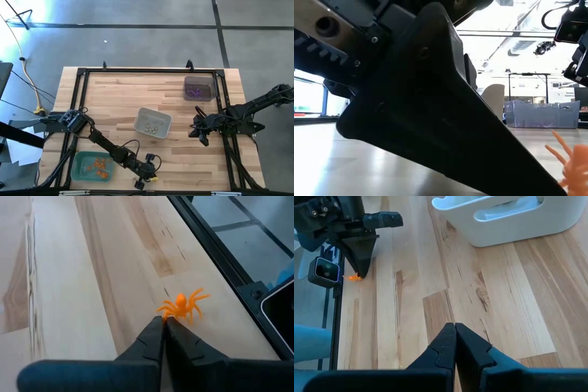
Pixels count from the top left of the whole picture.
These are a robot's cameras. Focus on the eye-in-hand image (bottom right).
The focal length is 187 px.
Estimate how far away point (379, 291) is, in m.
0.309
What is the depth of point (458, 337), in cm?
8.6
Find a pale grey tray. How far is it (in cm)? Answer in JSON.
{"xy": [510, 219], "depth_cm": 17.7}
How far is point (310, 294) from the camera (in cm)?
221.8
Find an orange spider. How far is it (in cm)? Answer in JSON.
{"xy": [354, 277], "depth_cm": 35.4}
